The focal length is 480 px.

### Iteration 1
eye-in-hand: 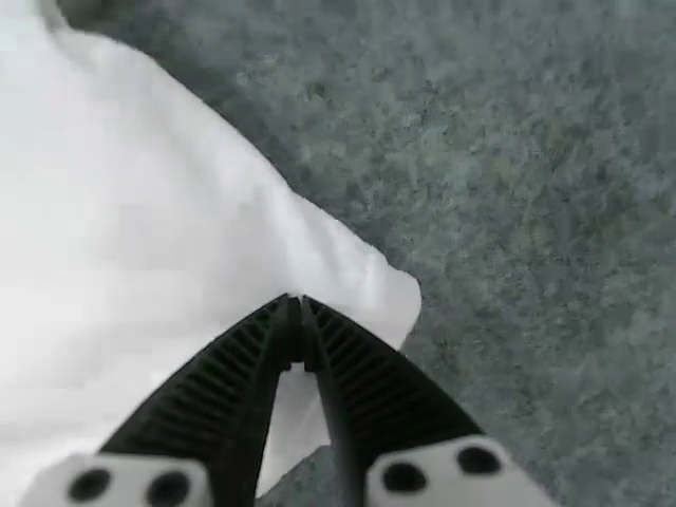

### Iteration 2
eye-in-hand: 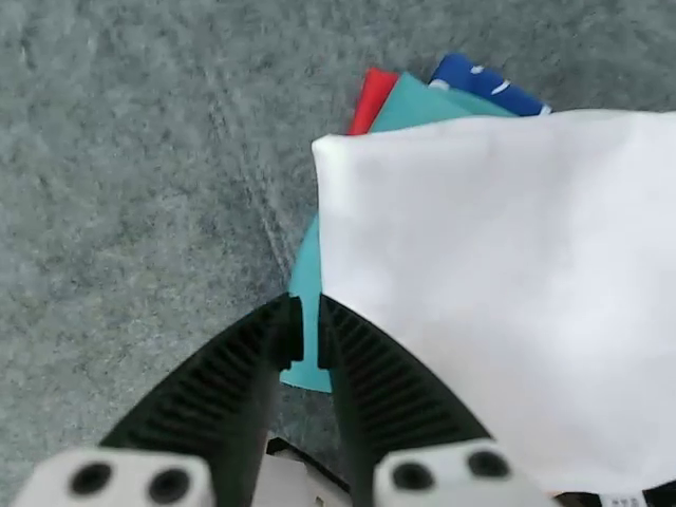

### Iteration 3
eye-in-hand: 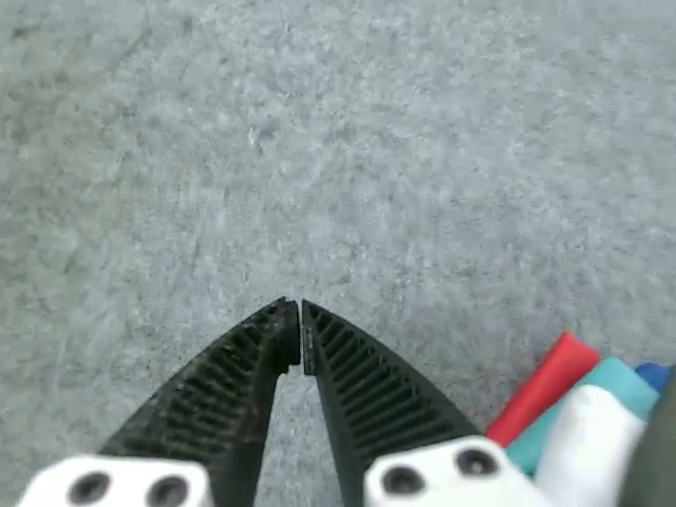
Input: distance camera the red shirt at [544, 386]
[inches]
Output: 7.7 inches
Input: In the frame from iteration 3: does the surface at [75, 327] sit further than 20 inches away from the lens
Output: nope
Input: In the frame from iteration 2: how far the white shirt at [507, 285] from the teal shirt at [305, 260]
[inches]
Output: 3.2 inches
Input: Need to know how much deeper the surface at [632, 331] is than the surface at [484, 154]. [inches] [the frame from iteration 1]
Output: 1.0 inches
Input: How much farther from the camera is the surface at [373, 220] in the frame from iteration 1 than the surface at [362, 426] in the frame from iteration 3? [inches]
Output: 1.8 inches
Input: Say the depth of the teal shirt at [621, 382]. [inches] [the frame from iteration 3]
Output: 6.5 inches
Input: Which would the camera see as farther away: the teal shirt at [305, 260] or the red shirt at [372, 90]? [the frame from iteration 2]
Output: the red shirt
